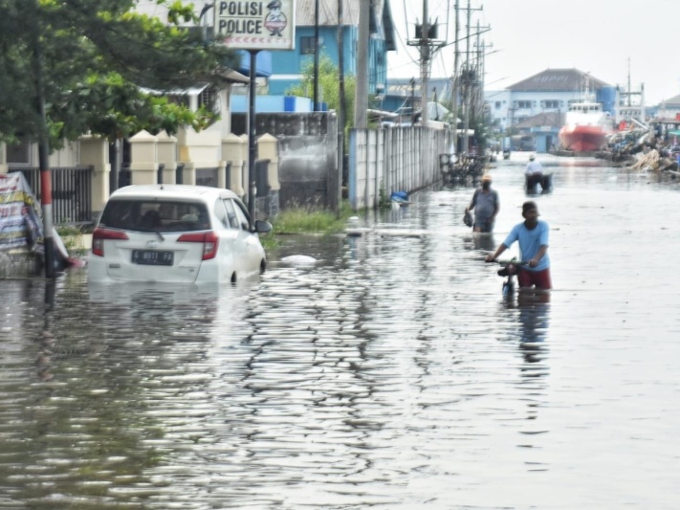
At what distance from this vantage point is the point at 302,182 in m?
41.8

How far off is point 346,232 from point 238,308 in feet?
56.0

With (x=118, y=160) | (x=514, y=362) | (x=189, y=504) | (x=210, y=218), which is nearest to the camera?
(x=189, y=504)

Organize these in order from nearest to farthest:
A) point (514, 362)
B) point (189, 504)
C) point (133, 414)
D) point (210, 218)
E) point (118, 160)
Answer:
point (189, 504) → point (133, 414) → point (514, 362) → point (210, 218) → point (118, 160)

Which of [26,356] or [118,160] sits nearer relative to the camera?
[26,356]

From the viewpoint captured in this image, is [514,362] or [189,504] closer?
[189,504]

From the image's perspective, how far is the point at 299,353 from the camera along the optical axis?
1403cm

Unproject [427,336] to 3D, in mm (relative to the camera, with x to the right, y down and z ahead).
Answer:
(872, 814, 15443)

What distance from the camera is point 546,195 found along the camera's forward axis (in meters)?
59.7

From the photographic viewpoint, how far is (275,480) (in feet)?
27.6

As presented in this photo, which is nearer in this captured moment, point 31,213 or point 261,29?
point 31,213

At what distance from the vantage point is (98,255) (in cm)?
1951

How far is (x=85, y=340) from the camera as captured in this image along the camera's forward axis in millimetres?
14999

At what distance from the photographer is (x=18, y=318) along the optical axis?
16947 millimetres

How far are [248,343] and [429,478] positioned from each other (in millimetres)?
6408

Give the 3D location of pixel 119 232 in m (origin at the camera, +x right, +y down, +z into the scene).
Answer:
(-2.76, -0.29, 19.26)

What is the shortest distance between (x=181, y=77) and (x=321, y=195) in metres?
21.1

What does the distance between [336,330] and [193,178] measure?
16.4m

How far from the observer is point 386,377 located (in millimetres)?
12515

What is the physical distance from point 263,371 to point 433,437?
3.23 m

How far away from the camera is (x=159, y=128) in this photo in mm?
28525

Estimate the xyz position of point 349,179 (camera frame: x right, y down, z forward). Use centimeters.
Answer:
(28, -223, 4544)

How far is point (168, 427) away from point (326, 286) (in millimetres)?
11153
